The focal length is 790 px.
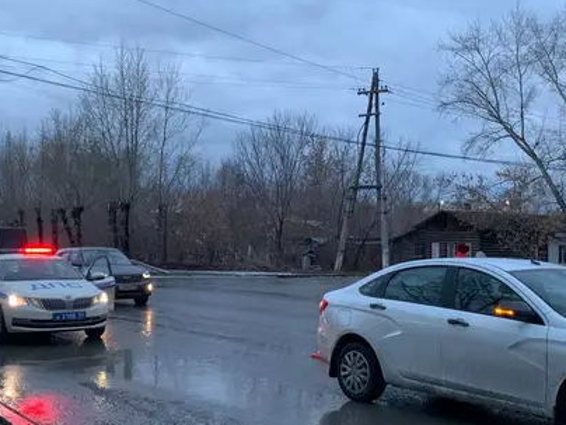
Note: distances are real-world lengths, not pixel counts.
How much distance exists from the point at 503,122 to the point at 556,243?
931 inches

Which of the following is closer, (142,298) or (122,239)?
(142,298)

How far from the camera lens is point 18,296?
42.9ft

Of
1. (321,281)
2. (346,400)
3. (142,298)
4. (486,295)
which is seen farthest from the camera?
(321,281)

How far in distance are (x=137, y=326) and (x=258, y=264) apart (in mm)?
31276

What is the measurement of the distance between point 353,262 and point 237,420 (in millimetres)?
42752

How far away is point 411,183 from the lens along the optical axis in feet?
208

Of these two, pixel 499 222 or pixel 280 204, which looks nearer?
pixel 499 222

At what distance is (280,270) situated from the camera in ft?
154

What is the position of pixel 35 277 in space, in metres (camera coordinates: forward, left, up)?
(14.01, 4.35, -1.14)

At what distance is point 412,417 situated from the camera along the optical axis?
304 inches

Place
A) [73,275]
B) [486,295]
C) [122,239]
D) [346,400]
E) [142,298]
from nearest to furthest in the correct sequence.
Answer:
1. [486,295]
2. [346,400]
3. [73,275]
4. [142,298]
5. [122,239]

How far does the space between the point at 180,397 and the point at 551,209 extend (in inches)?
1502

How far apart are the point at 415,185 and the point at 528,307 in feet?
194

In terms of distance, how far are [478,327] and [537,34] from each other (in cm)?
3830

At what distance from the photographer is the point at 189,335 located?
14208 mm

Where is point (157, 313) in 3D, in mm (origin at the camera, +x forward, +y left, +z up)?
(18496, 2918, -2349)

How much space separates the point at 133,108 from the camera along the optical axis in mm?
44004

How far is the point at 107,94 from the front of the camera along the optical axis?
140 ft

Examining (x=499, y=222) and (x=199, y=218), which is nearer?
(x=499, y=222)

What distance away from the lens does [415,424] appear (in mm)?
7426

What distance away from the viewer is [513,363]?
6.62m

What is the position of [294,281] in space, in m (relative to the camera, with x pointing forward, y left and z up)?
(36.54, -0.55, -3.17)
